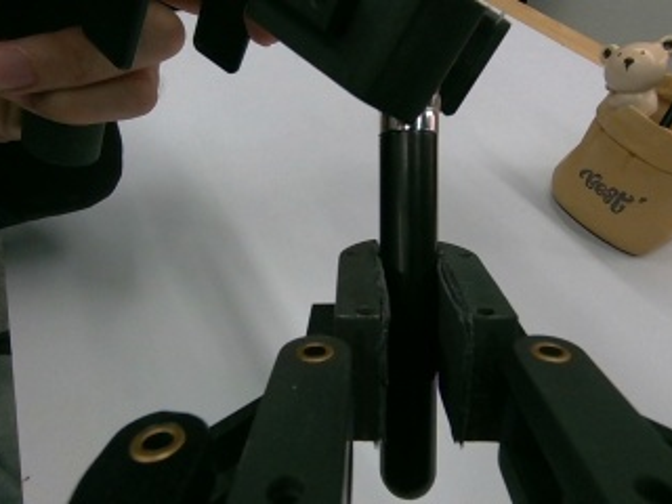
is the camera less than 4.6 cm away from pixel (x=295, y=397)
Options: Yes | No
No
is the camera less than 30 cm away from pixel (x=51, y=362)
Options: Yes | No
Yes
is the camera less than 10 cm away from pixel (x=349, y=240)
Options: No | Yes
No
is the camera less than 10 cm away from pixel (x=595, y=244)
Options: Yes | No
No
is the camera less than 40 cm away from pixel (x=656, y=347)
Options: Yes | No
Yes
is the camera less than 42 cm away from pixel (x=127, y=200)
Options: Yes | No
Yes
